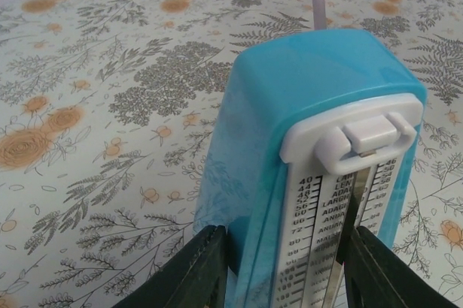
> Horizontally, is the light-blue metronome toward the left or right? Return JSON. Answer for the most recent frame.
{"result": "right"}
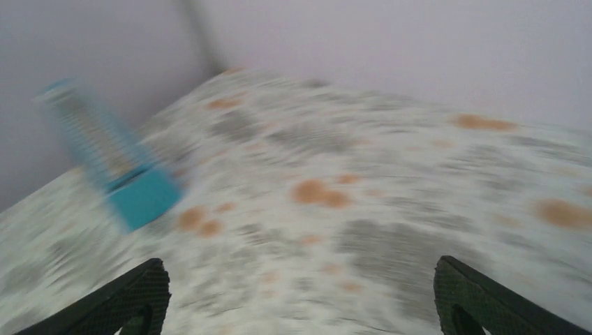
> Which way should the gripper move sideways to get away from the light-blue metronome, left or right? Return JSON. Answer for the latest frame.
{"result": "right"}
